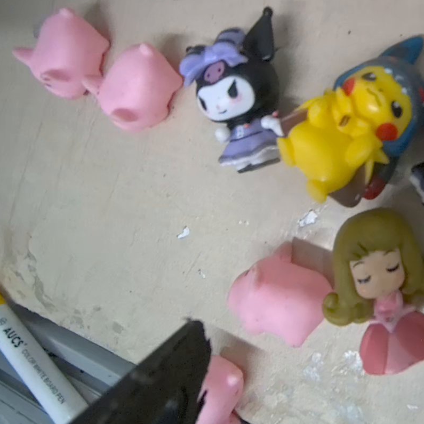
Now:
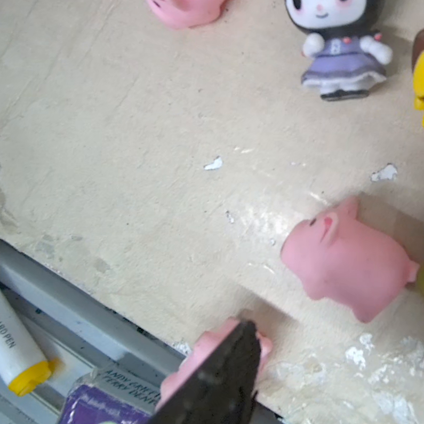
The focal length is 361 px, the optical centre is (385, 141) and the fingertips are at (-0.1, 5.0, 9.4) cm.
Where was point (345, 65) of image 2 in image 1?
[247, 146]
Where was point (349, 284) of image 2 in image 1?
[275, 318]
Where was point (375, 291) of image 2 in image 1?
[297, 321]
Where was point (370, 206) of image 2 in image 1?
[302, 248]
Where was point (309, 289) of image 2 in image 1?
[248, 327]
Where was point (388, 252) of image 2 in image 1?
[306, 287]
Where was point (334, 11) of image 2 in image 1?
[230, 107]
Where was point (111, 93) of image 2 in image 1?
[102, 189]
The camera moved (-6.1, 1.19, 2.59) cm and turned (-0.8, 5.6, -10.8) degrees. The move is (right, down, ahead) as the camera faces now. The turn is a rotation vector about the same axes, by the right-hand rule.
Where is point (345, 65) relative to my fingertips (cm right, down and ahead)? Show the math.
Match in image 1: (247, 146)
Lens distortion: small
Without the rotation = (247, 146) rotated by (0.8, -5.6, 10.8) degrees = (207, 111)
Parallax in x = 207 - 345 = -138 px
Pixels from centre = 207 - 385 = -178 px
Depth = (focal length * move right - pixels from centre * move ahead) / parallax = (361 * (-6.1) - (-178) * 2.59) / (-138) = (-2202.1 - (-461.02)) / (-138) = -1741.08 / (-138) = 12.6 cm
Right of the camera: about -1.4 cm
Down from the camera: about -2.5 cm
From the fingertips = (right, down, depth) - fingertips = (-1.4, -2.5, 12.6) - (-0.1, 5.0, 9.4) = (-1.3, -7.5, 3.2) cm
Would the fingertips close on that exact spot? no
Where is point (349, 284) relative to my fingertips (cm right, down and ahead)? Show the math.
Match in image 1: (275, 318)
Lens distortion: small
Without the rotation = (275, 318) rotated by (0.8, -5.6, 10.8) degrees = (204, 291)
Parallax in x = 204 - 349 = -145 px
Pixels from centre = 204 - 385 = -181 px
Depth = (focal length * move right - pixels from centre * move ahead) / parallax = (361 * (-6.1) - (-181) * 2.59) / (-145) = (-2202.1 - (-468.79)) / (-145) = -1733.31 / (-145) = 12.0 cm
Right of the camera: about -1.2 cm
Down from the camera: about 4.4 cm
From the fingertips = (right, down, depth) - fingertips = (-1.2, 4.4, 12.0) - (-0.1, 5.0, 9.4) = (-1.1, -0.6, 2.6) cm
Would the fingertips close on that exact spot? no
